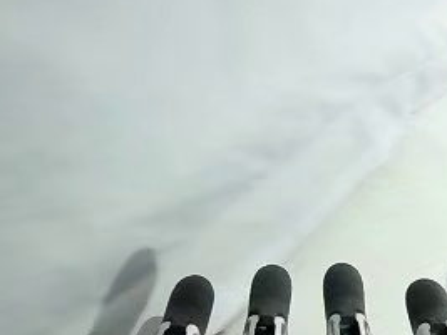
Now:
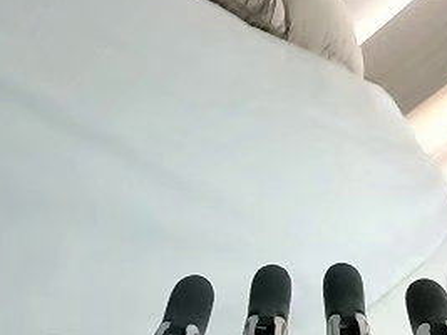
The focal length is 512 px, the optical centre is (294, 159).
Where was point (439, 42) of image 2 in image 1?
out of view
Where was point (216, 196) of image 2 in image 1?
out of view
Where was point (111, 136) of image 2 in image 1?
out of view
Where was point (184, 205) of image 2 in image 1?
out of view
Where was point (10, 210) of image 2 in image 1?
out of view
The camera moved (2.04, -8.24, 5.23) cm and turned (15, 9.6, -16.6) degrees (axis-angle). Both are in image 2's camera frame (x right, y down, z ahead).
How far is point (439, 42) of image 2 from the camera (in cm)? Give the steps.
In image 1: out of view, so can't triangulate
Estimated depth ≈ 256.3 cm
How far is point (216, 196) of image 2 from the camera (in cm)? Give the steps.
In image 1: out of view, so can't triangulate
Estimated depth ≈ 41.2 cm
